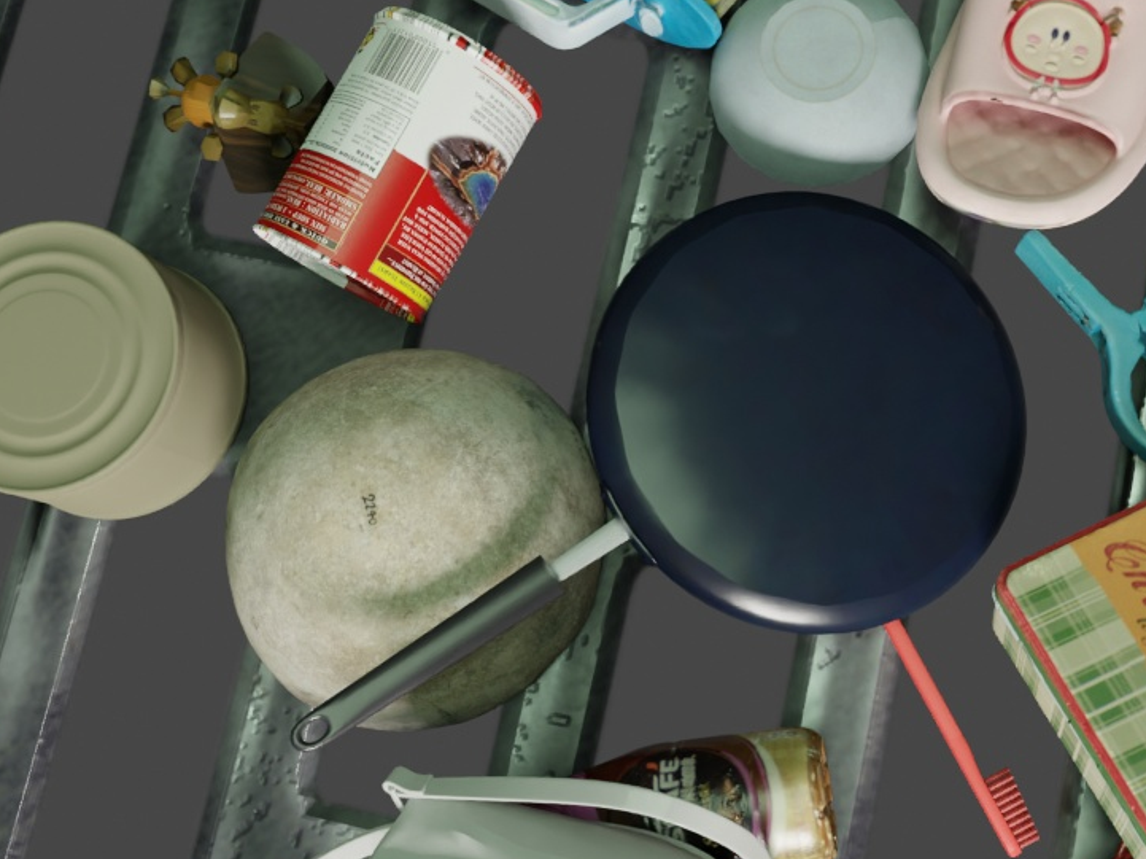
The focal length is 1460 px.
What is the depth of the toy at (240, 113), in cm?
70.0
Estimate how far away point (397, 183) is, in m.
0.626
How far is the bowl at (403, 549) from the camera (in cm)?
64.3
